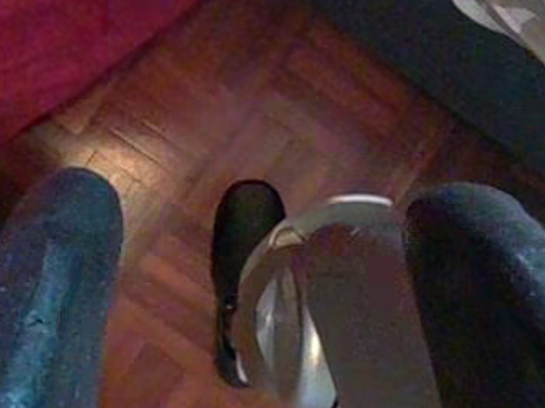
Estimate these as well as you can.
Of the spot at pixel (416,178) and the spot at pixel (46,304), the lower depth value goes to the spot at pixel (46,304).
Straight-line distance, the spot at pixel (273,283) to the brown parquet wooden floor located at (229,111): 34.1 centimeters.
The distance from the camera to the brown parquet wooden floor located at (229,111) comes out to 65.2 centimeters.
Along the camera's viewing axis, the spot at pixel (175,214) is 65.0 centimeters out.
Looking through the camera, the spot at pixel (105,301) is about 8.1 centimeters away.
In this image, the depth of the spot at pixel (273,283) is roughly 34.1 centimeters.
From the lens, the spot at pixel (180,198) is about 65.0 centimeters away.
